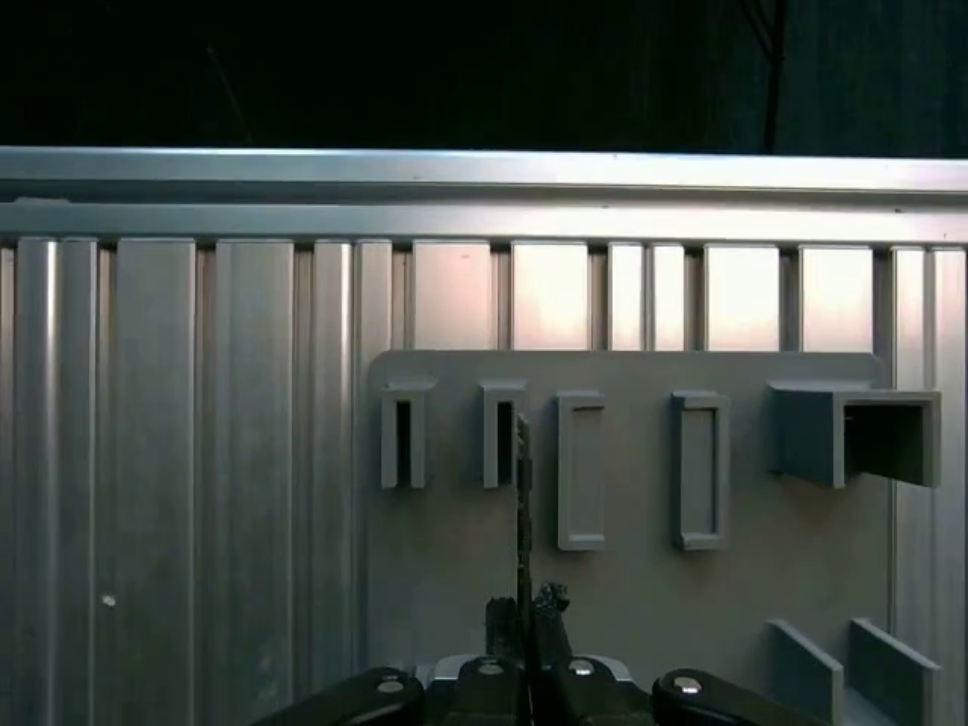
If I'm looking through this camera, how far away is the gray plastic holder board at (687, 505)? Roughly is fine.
It's about 229mm away.

